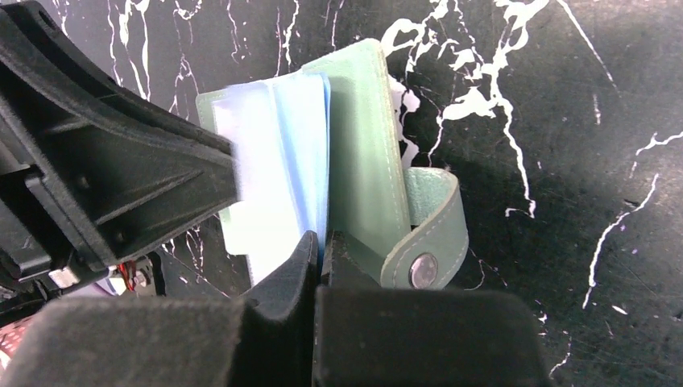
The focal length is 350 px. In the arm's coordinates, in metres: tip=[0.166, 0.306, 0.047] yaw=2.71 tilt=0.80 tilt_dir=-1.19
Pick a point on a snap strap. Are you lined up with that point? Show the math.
Snap strap: at (430, 234)
Spot straight below the gripper: (365, 213)
Offset right in the picture ≈ 0.049 m
Offset up in the picture ≈ 0.019 m (measured in the arm's xy plane; from this camera angle, the point appears below the landing spot)
Picture right, in the arm's axes = (cos(yaw), sin(yaw)) = (cos(2.71), sin(2.71)) = (-0.908, 0.418)
Picture up, in the arm's axes = (-sin(yaw), cos(yaw)) = (-0.418, -0.908)
Move = offset right × picture right + offset up × picture up = 0.049 × (-0.908, 0.418) + 0.019 × (-0.418, -0.908) = (-0.052, 0.003) m
Target = tip + move = (0.166, 0.306) + (-0.052, 0.003) = (0.114, 0.309) m
Distance to move = √((-0.052)² + 0.003²) = 0.052 m
Lined up (within 0.02 m)? 0.052 ≥ 0.02, so no
